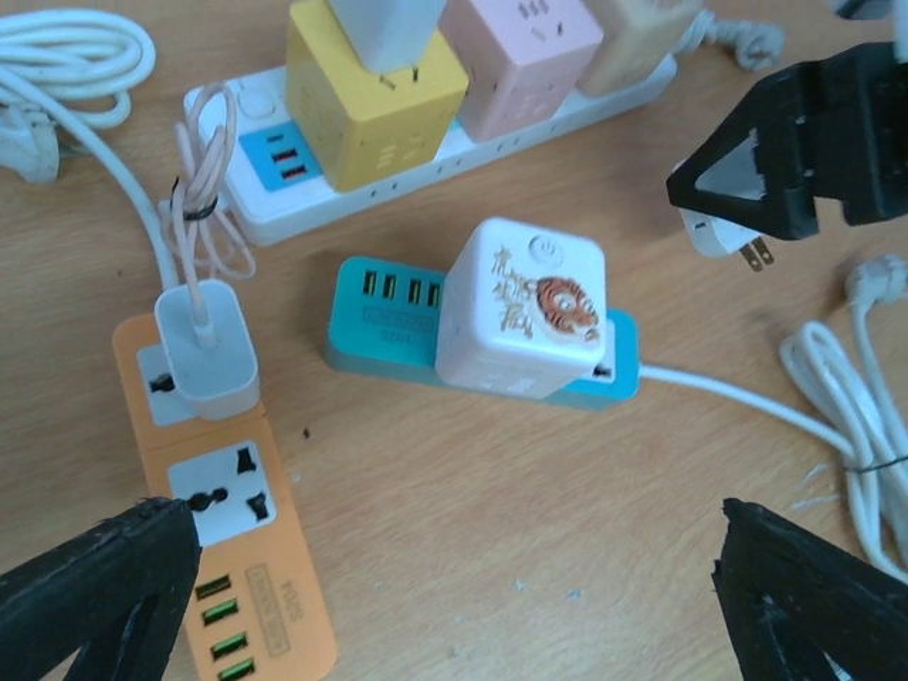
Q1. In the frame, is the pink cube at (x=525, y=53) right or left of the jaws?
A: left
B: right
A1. B

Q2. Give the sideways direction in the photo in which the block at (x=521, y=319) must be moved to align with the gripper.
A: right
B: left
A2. B

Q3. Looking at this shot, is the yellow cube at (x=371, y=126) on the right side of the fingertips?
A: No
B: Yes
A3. A

